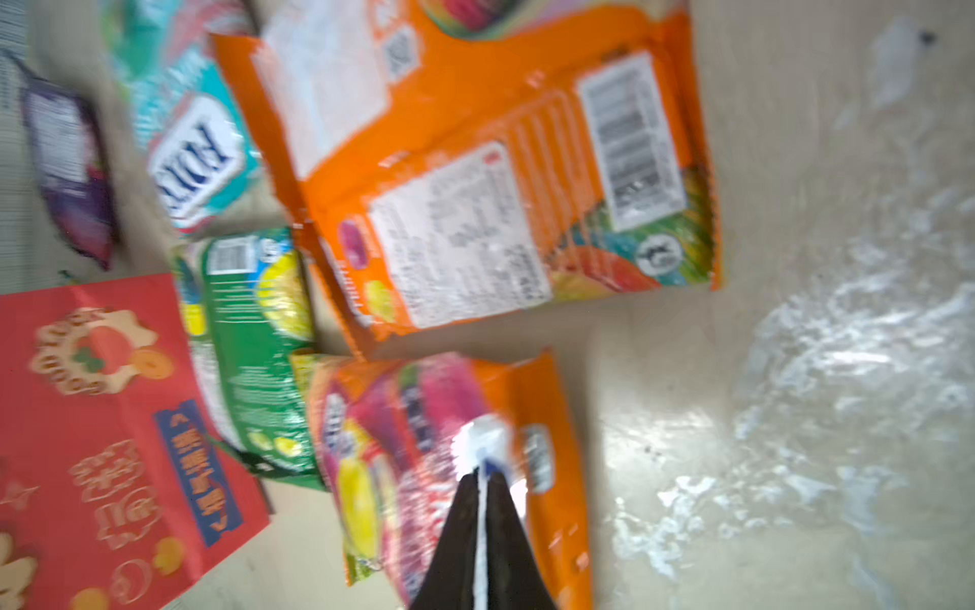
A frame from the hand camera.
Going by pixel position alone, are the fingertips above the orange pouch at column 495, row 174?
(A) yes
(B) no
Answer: (B) no
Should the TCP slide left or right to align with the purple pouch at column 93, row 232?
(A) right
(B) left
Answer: (B) left
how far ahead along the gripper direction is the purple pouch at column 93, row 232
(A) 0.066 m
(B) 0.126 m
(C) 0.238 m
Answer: (C) 0.238 m
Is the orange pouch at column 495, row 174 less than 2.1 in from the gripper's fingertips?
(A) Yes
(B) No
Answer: (B) No
